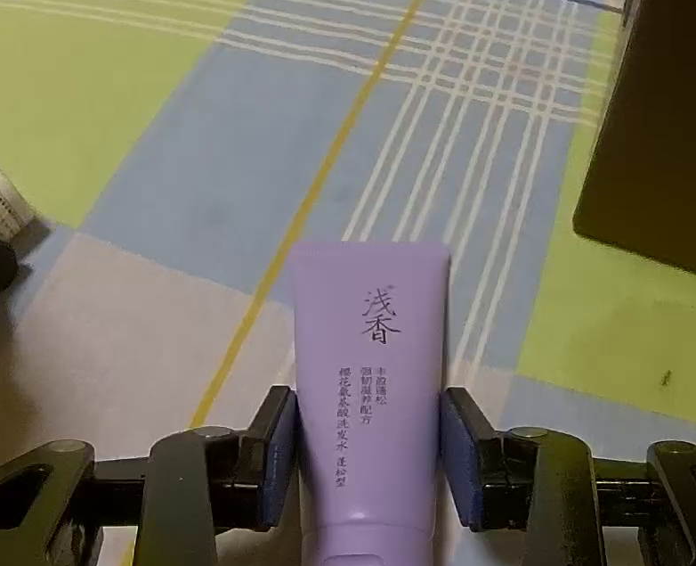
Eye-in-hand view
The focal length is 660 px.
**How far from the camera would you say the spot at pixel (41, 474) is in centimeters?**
8.4 centimeters

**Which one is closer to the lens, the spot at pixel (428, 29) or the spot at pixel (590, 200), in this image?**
the spot at pixel (590, 200)

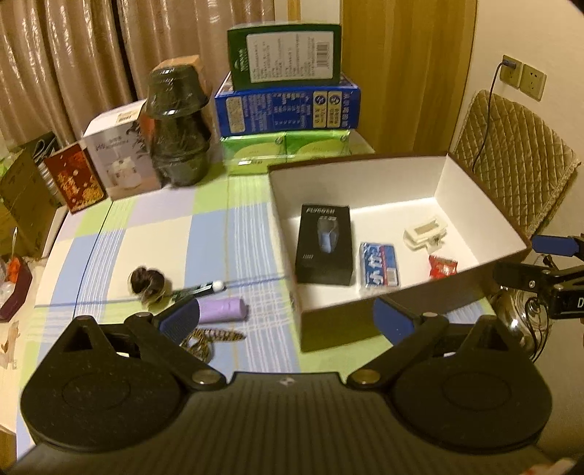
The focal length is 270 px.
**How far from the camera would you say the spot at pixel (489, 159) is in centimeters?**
65.2 centimeters

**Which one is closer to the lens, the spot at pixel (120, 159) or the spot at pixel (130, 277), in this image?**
the spot at pixel (130, 277)

